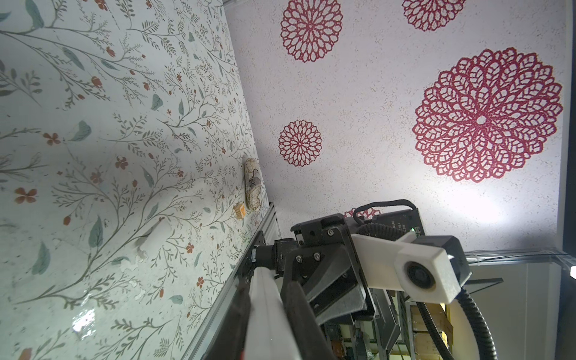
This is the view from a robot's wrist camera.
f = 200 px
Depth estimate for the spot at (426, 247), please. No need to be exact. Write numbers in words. One hundred fifty-two millimetres.
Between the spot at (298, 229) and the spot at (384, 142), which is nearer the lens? The spot at (298, 229).
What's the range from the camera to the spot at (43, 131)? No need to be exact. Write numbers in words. One hundred ninety millimetres.
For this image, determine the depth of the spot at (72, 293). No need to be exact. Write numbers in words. One hundred ninety-two millimetres.
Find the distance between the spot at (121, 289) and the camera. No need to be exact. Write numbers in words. Two hundred thirty-five millimetres.
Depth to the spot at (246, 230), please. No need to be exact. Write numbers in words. Five hundred seventy-seven millimetres.
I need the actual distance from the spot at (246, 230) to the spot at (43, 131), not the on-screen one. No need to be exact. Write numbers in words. Four hundred fifty-two millimetres.
